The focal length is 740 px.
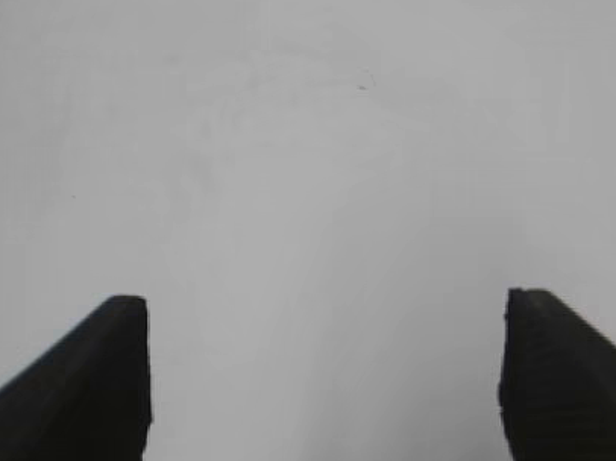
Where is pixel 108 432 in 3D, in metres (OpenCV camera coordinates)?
(-0.027, 0.027, 0.103)

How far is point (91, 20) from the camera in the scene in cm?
52.1

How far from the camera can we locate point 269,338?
382mm

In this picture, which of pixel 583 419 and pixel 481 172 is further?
pixel 481 172

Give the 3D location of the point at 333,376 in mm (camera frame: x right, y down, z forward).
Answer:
(12, 72, 369)

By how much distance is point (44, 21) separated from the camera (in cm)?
52.2

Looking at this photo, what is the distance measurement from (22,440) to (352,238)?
1.106 ft

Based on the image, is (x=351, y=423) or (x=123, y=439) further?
(x=351, y=423)

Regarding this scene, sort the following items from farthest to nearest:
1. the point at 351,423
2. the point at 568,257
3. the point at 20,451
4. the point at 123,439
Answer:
the point at 568,257
the point at 351,423
the point at 123,439
the point at 20,451

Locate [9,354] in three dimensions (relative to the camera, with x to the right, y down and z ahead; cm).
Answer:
(-14.9, 6.1, 38.4)

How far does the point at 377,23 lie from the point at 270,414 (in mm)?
281

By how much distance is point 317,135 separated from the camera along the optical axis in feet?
1.490

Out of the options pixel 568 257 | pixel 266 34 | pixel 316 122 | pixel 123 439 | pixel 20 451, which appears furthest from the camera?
pixel 266 34

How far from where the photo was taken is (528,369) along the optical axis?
107mm

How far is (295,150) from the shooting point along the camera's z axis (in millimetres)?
449

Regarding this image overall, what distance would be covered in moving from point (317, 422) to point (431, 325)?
7.6cm

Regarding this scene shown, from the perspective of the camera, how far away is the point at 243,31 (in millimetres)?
509

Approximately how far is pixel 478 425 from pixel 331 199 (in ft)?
0.486

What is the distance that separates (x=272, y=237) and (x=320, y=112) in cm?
9.7

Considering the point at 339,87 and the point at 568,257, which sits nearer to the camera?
the point at 568,257

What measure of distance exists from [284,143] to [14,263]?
0.543ft

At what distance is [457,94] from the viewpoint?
468 mm

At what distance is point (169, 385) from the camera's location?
1.217 ft
